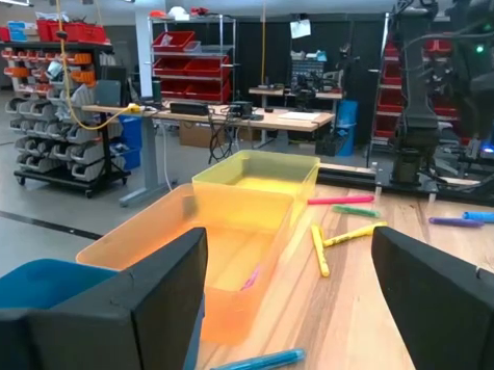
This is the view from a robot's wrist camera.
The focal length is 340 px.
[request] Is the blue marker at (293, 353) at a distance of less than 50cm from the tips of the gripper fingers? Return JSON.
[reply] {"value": true}
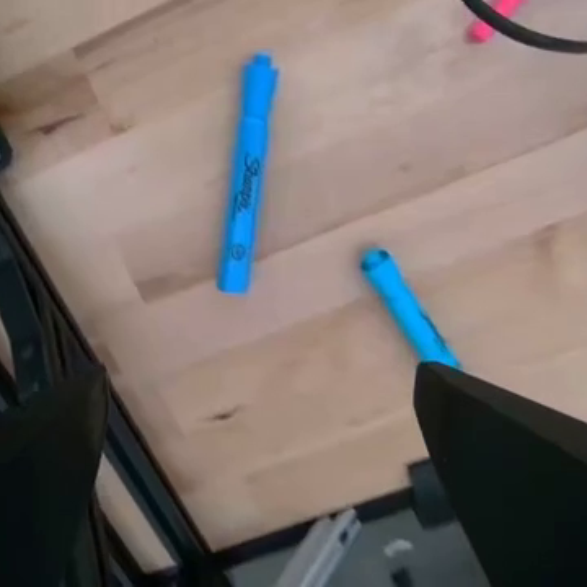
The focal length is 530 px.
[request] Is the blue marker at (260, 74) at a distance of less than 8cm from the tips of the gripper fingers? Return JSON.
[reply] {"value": false}
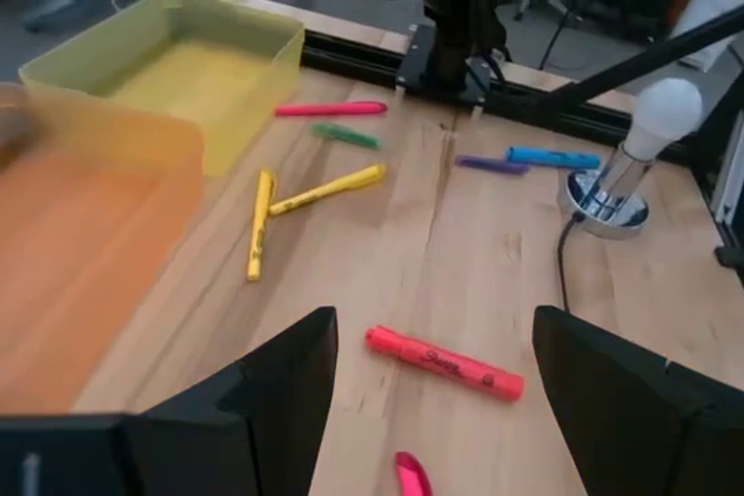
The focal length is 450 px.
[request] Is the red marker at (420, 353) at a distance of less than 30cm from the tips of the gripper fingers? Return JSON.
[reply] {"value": true}
